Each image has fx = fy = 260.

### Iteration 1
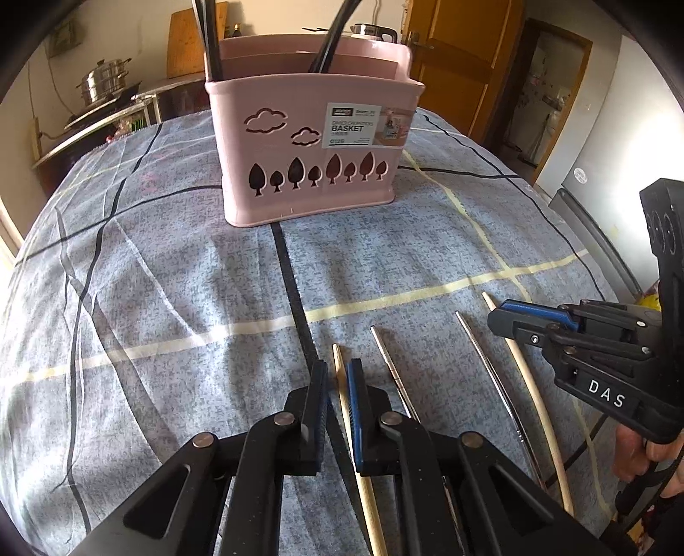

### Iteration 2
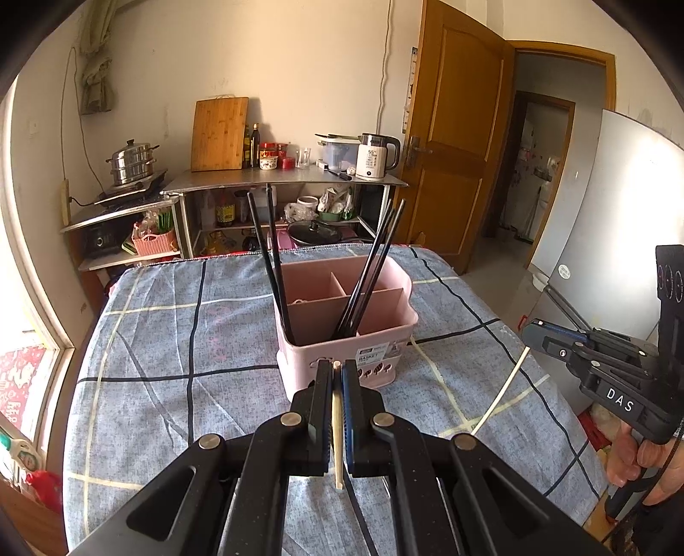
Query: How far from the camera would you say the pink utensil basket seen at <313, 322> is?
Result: The depth is 27.8 cm.
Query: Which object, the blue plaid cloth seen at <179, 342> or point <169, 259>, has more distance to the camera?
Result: My answer is point <169, 259>.
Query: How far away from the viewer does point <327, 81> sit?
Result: Roughly 115.6 cm from the viewpoint.
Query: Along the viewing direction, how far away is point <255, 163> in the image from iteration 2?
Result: It's roughly 130.6 cm from the lens.
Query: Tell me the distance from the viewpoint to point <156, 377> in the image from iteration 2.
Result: 28.7 cm from the camera.
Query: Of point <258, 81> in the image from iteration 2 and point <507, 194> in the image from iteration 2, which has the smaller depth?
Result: Point <258, 81> in the image from iteration 2 is closer to the camera.
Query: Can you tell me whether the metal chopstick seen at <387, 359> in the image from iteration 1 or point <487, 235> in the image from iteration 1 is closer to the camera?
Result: The metal chopstick seen at <387, 359> in the image from iteration 1 is nearer the lens.
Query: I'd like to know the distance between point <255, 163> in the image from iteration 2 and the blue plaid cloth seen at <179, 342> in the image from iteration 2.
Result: Around 130.6 cm.
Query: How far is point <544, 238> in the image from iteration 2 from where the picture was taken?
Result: Close to 209.9 cm.
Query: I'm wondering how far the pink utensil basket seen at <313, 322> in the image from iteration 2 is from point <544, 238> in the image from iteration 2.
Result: They're about 293.8 cm apart.
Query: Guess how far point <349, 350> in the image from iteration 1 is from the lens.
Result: I'd estimate 13.6 cm.
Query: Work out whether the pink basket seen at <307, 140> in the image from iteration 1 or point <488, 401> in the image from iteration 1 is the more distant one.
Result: That's the pink basket seen at <307, 140> in the image from iteration 1.
